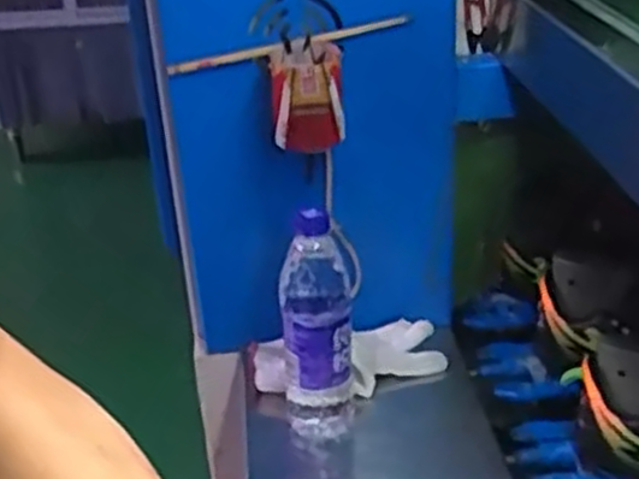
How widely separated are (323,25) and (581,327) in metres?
0.401

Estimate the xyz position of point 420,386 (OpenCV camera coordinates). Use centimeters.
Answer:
(10.4, 15.1, 92.4)

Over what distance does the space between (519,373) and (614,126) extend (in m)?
0.420

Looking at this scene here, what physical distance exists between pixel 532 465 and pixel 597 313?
0.173 m

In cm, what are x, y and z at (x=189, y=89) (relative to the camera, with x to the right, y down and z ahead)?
(-13.0, -15.1, 90.9)

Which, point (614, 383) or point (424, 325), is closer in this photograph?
point (614, 383)

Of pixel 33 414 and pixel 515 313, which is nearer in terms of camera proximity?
pixel 33 414

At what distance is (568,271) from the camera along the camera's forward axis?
3.055 feet

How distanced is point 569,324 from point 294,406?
298 millimetres

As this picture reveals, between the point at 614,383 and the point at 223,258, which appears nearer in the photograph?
the point at 614,383

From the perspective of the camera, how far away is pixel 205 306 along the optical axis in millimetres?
996

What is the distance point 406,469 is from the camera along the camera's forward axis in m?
0.846

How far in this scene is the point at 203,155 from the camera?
946 millimetres

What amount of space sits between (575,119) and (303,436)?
38.4 cm

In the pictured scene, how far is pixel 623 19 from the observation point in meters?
0.698

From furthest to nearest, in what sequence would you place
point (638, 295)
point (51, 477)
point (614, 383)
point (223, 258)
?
point (223, 258)
point (638, 295)
point (614, 383)
point (51, 477)

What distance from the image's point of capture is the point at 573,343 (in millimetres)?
919

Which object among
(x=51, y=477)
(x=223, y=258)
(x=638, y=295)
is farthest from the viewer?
(x=223, y=258)

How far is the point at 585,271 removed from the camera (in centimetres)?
92.7

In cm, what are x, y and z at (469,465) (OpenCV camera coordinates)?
(14.3, 21.3, 85.1)

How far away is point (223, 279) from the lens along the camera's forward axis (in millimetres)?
986

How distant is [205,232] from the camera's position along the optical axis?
98.2 centimetres

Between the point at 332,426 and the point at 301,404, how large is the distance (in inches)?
1.49
